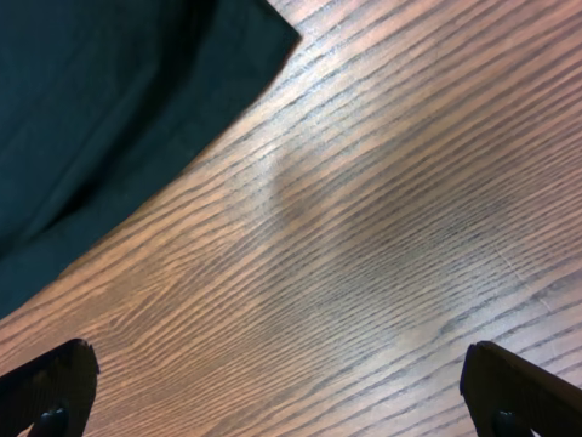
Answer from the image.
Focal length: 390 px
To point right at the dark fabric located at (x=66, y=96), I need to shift 11.7 centimetres to the left and 4.2 centimetres up.
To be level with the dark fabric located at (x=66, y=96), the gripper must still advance 14.9 centimetres.
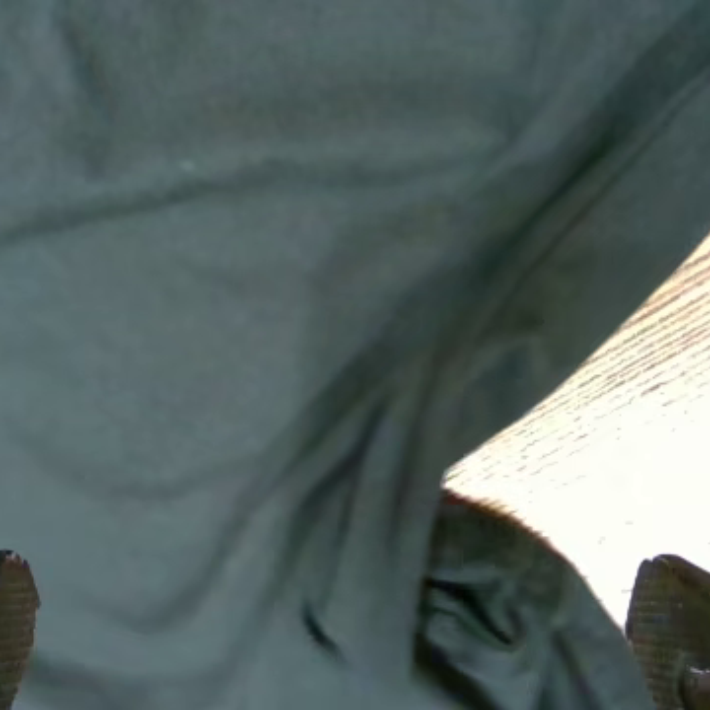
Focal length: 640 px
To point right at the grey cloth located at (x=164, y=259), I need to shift 5.6 centimetres to the left and 1.2 centimetres up.
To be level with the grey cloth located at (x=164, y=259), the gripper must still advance 13.2 centimetres.
